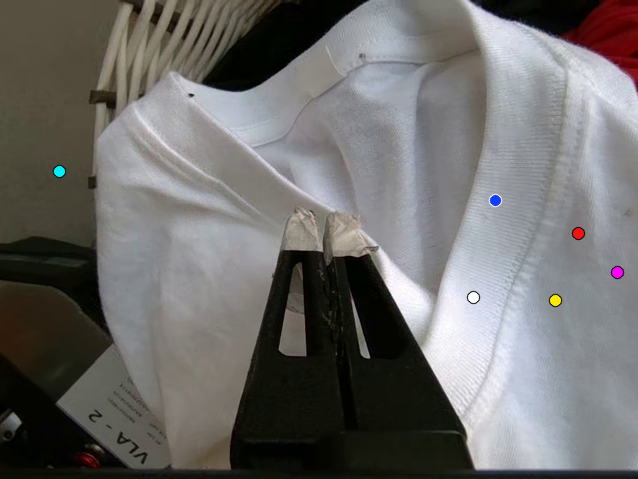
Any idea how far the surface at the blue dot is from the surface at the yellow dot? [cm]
3.8

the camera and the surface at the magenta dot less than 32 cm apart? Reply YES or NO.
YES

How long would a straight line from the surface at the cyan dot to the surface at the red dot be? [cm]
58.4

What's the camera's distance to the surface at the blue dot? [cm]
14.6

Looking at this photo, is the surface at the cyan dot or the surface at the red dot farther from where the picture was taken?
surface at the cyan dot

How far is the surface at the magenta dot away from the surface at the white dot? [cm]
4.5

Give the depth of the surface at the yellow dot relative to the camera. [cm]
14.7

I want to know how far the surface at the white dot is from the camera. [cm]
14.4

